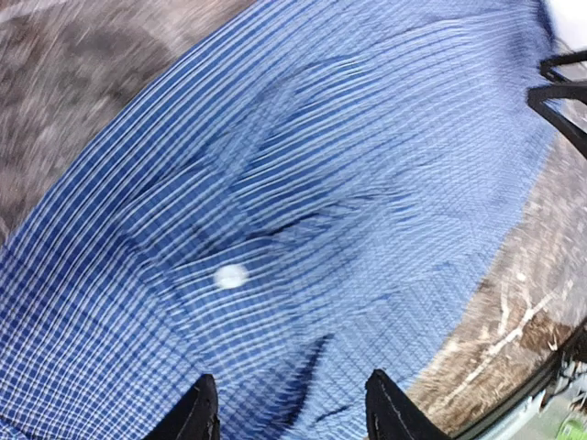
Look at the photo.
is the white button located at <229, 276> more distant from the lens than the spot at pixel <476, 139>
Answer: no
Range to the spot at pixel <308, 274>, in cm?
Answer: It's about 16.8 cm away.
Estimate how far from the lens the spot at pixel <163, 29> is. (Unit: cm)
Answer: It's 14.1 cm away.
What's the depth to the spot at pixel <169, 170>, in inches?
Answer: It's roughly 5.8 in from the lens.
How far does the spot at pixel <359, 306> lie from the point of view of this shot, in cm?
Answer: It's 17.7 cm away.
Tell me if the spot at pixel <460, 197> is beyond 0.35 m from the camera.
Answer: no
